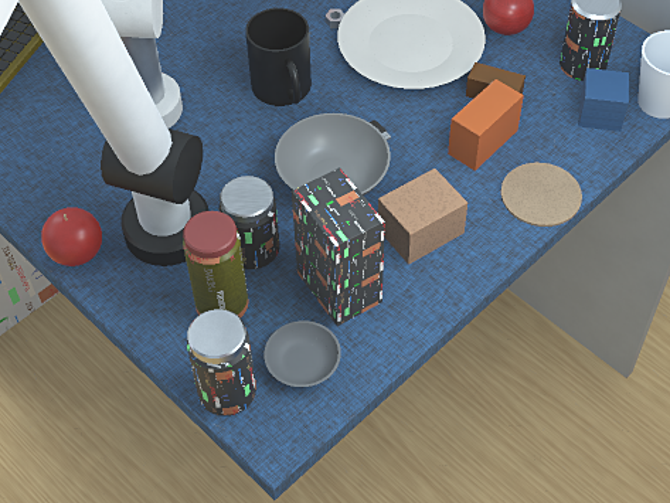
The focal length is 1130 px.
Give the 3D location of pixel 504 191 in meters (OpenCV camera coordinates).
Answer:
(0.219, -0.076, 1.444)

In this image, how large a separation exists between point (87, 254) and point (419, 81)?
0.516m

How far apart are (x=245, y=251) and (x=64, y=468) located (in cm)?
100.7

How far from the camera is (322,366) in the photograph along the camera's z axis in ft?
4.253

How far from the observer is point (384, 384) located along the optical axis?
1.286 meters

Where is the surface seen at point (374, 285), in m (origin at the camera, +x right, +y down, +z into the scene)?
(0.046, 0.040, 1.311)

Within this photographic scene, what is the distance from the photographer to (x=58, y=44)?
1.015 m

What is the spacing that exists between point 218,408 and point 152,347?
0.128 metres

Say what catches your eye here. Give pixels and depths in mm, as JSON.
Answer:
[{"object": "jar", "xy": [216, 262], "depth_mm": 1230}, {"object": "block", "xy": [485, 125], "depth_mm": 1423}, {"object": "bowl", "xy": [333, 149], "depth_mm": 1487}]

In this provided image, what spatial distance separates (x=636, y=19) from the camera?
1.656 meters

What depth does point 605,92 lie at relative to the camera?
147.3 centimetres

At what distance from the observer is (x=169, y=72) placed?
1.585 meters

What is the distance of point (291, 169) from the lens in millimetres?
1456

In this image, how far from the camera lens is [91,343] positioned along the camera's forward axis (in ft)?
7.650
